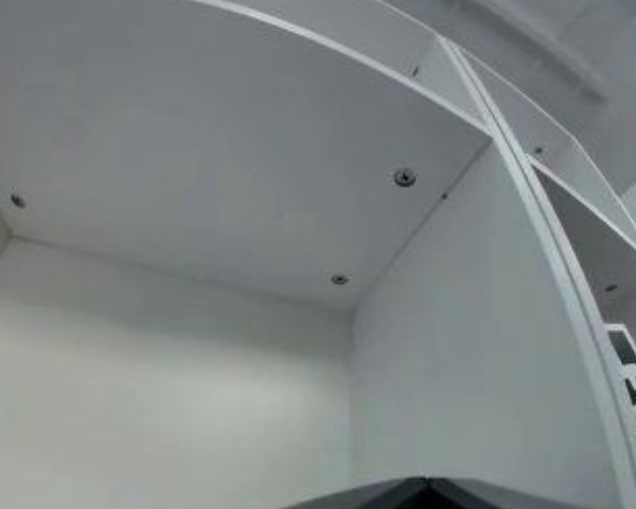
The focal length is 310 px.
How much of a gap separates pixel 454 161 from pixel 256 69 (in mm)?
131

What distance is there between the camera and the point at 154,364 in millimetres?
265

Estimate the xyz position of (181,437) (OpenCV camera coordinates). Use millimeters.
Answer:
(-119, 140, 233)

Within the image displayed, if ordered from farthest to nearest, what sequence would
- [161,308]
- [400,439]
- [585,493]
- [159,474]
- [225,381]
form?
[161,308] → [225,381] → [159,474] → [400,439] → [585,493]

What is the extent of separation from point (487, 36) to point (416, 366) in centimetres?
359.1

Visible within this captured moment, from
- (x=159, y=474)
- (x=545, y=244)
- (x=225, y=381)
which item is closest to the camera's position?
(x=545, y=244)

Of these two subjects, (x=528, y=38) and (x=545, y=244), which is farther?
(x=528, y=38)

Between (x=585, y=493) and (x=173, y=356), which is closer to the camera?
(x=585, y=493)

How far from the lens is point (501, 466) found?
0.315 ft

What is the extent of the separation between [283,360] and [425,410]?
0.163 meters

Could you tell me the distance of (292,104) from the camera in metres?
0.189

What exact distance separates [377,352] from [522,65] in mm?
3746

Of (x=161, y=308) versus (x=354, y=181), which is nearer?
(x=354, y=181)

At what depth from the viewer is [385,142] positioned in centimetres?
19.6

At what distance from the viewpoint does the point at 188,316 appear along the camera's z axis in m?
0.299

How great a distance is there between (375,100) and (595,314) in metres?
0.165

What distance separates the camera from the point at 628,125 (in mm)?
2609

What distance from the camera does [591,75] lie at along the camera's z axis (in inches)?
96.99

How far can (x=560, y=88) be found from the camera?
2.680 m

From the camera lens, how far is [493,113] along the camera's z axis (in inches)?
8.73

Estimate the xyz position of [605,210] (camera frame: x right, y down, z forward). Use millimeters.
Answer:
(386, -84, 320)

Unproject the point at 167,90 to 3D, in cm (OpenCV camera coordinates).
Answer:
(-9.4, -9.9, 19.0)

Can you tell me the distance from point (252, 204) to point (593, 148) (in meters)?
4.590
